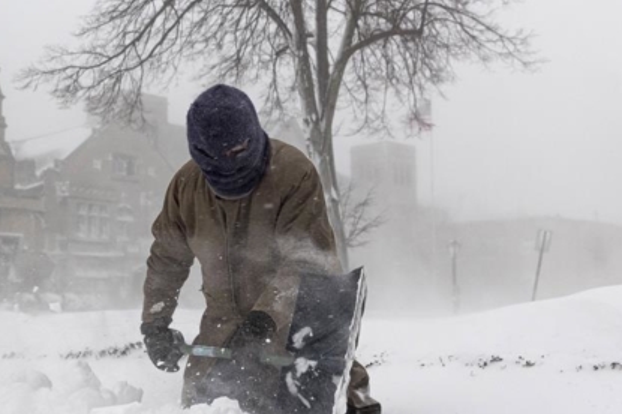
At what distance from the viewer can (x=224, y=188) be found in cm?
313

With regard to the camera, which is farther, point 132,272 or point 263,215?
point 132,272

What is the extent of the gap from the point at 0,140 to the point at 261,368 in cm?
2936

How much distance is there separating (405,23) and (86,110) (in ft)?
16.5

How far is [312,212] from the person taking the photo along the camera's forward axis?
3.19 meters

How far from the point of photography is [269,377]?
290 centimetres

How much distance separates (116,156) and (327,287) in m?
36.7

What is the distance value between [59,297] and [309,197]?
86.8ft

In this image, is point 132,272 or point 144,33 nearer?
point 144,33

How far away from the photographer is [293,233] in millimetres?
3184

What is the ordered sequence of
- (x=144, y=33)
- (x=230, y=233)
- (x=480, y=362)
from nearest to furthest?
(x=230, y=233)
(x=480, y=362)
(x=144, y=33)

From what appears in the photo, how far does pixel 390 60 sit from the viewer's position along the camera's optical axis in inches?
442

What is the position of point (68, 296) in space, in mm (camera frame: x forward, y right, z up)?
(28161, -9864, -3625)

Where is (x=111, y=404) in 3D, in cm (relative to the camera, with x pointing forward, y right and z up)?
(330, -95, -94)

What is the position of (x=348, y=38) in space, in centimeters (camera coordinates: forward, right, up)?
(1039, 55, 248)

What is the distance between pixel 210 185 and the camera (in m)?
3.19

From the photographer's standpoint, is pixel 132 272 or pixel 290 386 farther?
pixel 132 272

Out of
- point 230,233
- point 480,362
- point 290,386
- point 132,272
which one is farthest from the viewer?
point 132,272

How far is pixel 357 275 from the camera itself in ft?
10.0

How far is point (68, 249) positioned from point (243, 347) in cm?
3316

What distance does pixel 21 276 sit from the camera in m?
26.6

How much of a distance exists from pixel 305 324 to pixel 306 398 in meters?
0.33

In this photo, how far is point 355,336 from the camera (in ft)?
9.84
